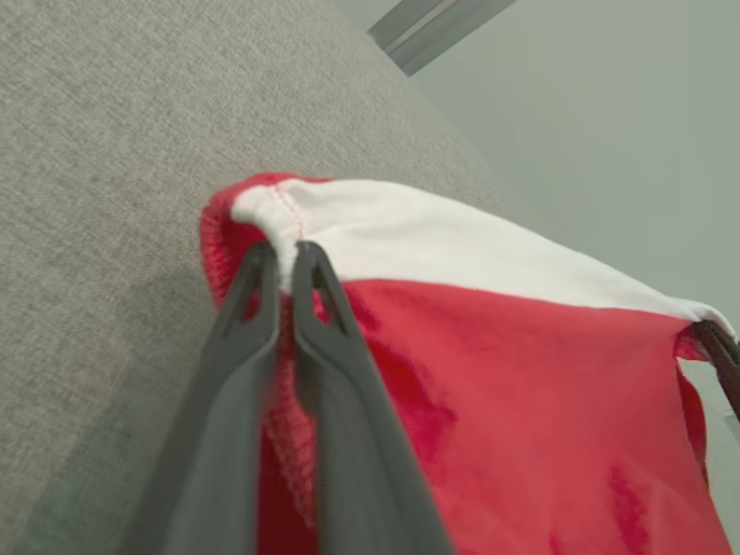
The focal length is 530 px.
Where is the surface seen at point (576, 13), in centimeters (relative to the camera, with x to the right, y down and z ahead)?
(21.5, -27.7, 56.8)

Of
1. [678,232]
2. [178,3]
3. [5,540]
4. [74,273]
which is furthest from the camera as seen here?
[678,232]

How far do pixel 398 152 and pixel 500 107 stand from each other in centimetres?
45.6

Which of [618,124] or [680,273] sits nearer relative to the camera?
[618,124]

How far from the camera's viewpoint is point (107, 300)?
11.9 cm

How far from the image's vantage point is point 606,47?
0.59m

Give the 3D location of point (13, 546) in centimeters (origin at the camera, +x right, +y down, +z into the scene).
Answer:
(-6.7, 5.2, 9.2)

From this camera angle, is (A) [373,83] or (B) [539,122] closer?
(A) [373,83]

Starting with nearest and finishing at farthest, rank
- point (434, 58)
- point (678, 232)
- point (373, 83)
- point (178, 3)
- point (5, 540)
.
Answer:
point (5, 540) < point (178, 3) < point (373, 83) < point (434, 58) < point (678, 232)

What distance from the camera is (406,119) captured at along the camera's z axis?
285 mm

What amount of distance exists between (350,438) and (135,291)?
8.1 cm

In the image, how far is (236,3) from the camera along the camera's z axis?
0.668 ft

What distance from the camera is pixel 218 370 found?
73 mm

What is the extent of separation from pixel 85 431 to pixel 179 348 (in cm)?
3.0

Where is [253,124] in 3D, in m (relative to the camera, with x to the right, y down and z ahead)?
(-0.041, -0.055, 0.181)

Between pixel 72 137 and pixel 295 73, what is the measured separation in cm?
11.3

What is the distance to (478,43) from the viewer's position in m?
0.60

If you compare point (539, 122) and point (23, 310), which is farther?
point (539, 122)

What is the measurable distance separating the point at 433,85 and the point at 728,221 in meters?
0.43

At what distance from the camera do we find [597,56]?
60.1cm

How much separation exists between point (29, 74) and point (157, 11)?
0.202ft

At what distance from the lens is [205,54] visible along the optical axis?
6.90 inches

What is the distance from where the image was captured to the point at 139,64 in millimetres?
150
